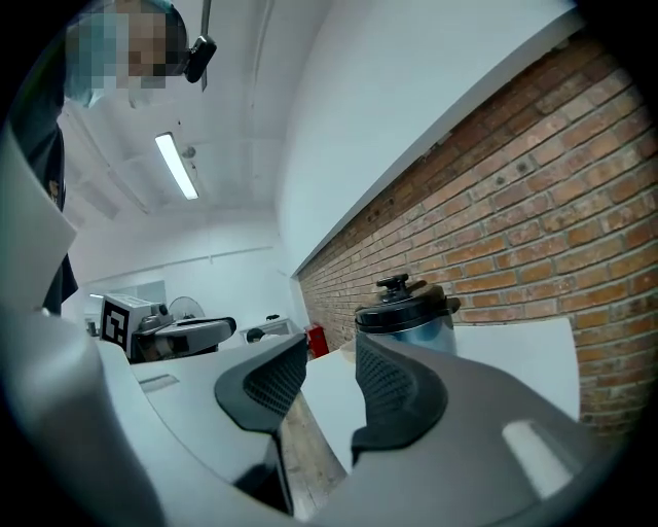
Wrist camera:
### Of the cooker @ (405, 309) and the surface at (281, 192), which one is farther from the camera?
That's the surface at (281, 192).

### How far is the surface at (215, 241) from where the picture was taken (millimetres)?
I'd say 2636 millimetres.

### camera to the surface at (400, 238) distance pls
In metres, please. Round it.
I'd say 0.73 metres.

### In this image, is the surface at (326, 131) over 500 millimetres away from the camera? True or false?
True

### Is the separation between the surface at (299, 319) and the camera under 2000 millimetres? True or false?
False

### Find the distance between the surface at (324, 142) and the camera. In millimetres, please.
Around 911 millimetres.

